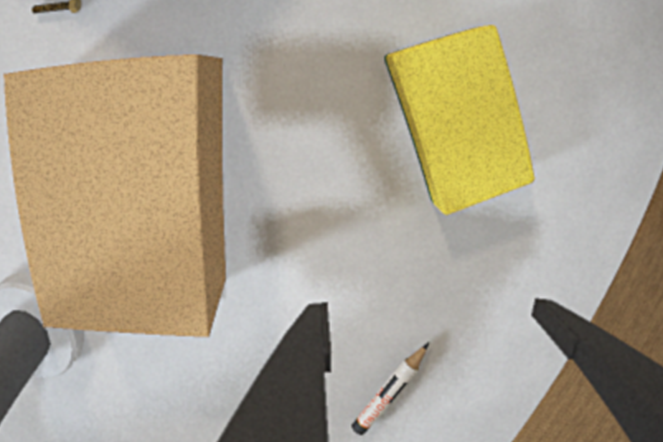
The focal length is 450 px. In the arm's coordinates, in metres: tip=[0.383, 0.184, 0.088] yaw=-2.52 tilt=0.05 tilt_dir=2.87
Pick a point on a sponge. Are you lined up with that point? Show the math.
Sponge: at (462, 117)
Where the gripper would land: (359, 175)
Gap right in the picture ≈ 0.055 m
Gap up in the picture ≈ 0.043 m
Picture right, in the arm's axes = (cos(yaw), sin(yaw)) = (cos(-2.52), sin(-2.52)) = (-0.813, -0.582)
Picture up, in the arm's axes = (-sin(yaw), cos(yaw)) = (0.582, -0.813)
Move = gap right × picture right + gap up × picture up = 0.055 × (-0.813, -0.582) + 0.043 × (0.582, -0.813) = (-0.020, -0.067) m
Target = tip + move = (0.383, 0.184) + (-0.020, -0.067) = (0.363, 0.117) m
Length of the move = √((-0.020)² + (-0.067)²) = 0.070 m
Lined up (within 0.02 m)? 0.070 ≥ 0.02, so no
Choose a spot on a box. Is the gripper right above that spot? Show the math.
Box: at (121, 192)
Where the gripper would land: (359, 175)
Gap right in the picture ≈ -0.127 m
Gap up in the picture ≈ 0.011 m, ignoring height (the point only appears below the landing spot because of the viewpoint)
Picture right, in the arm's axes = (cos(yaw), sin(yaw)) = (cos(-2.52), sin(-2.52)) = (-0.813, -0.582)
Picture up, in the arm's axes = (-sin(yaw), cos(yaw)) = (0.582, -0.813)
Move = gap right × picture right + gap up × picture up = -0.127 × (-0.813, -0.582) + 0.011 × (0.582, -0.813) = (0.110, 0.065) m
Target = tip + move = (0.383, 0.184) + (0.110, 0.065) = (0.493, 0.249) m
Length of the move = √(0.110² + 0.065²) = 0.128 m
Lined up (within 0.02 m)? 0.128 ≥ 0.02, so no
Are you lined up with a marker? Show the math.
Marker: at (388, 391)
Where the gripper would land: (359, 175)
Gap right in the picture ≈ 0.031 m
Gap up in the picture ≈ -0.168 m
Picture right, in the arm's axes = (cos(yaw), sin(yaw)) = (cos(-2.52), sin(-2.52)) = (-0.813, -0.582)
Picture up, in the arm's axes = (-sin(yaw), cos(yaw)) = (0.582, -0.813)
Move = gap right × picture right + gap up × picture up = 0.031 × (-0.813, -0.582) + (-0.168) × (0.582, -0.813) = (-0.123, 0.119) m
Target = tip + move = (0.383, 0.184) + (-0.123, 0.119) = (0.260, 0.303) m
Length of the move = √((-0.123)² + 0.119²) = 0.171 m
Lined up (within 0.02 m)? 0.171 ≥ 0.02, so no
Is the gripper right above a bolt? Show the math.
Bolt: at (58, 7)
Where the gripper would land: (359, 175)
Gap right in the picture ≈ -0.192 m
Gap up in the picture ≈ 0.119 m
Picture right, in the arm's axes = (cos(yaw), sin(yaw)) = (cos(-2.52), sin(-2.52)) = (-0.813, -0.582)
Picture up, in the arm's axes = (-sin(yaw), cos(yaw)) = (0.582, -0.813)
Move = gap right × picture right + gap up × picture up = -0.192 × (-0.813, -0.582) + 0.119 × (0.582, -0.813) = (0.225, 0.015) m
Target = tip + move = (0.383, 0.184) + (0.225, 0.015) = (0.608, 0.199) m
Length of the move = √(0.225² + 0.015²) = 0.225 m
Lined up (within 0.02 m)? 0.225 ≥ 0.02, so no
